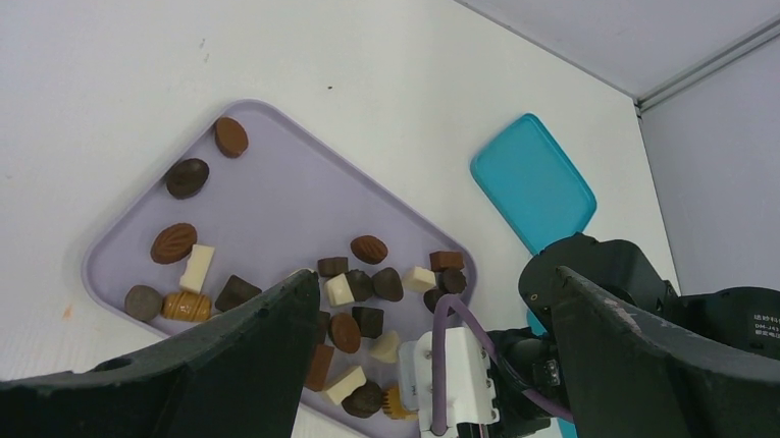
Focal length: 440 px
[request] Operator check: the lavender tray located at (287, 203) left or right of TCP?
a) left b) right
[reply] a) left
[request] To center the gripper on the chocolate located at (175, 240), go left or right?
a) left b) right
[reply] a) left
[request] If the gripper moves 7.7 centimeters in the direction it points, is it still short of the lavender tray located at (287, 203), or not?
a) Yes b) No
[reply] a) Yes
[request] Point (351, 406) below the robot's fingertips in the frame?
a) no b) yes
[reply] b) yes
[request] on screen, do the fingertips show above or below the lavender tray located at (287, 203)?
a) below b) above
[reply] a) below
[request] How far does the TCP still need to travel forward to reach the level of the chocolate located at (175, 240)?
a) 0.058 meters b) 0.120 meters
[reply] b) 0.120 meters
